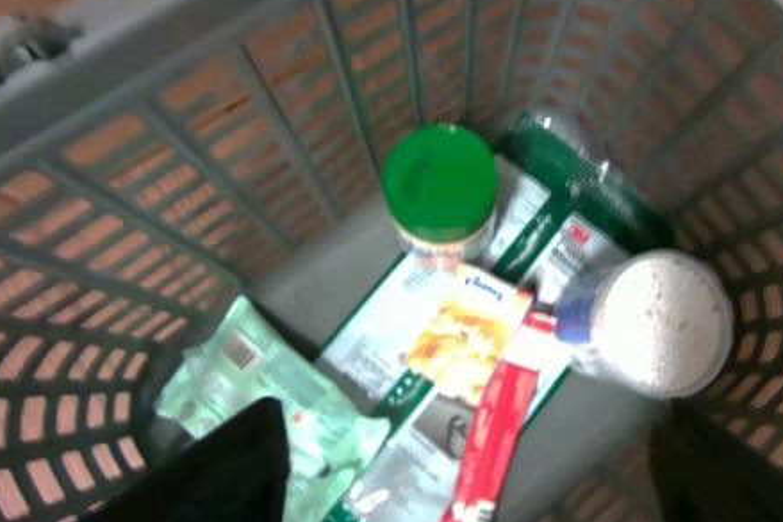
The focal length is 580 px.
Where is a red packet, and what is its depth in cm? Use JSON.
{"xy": [507, 398], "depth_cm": 37.0}
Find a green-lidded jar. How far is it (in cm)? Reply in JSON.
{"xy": [439, 179], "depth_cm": 33.0}
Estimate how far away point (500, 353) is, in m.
0.354
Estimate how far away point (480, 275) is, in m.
0.361
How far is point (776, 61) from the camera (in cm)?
26.0
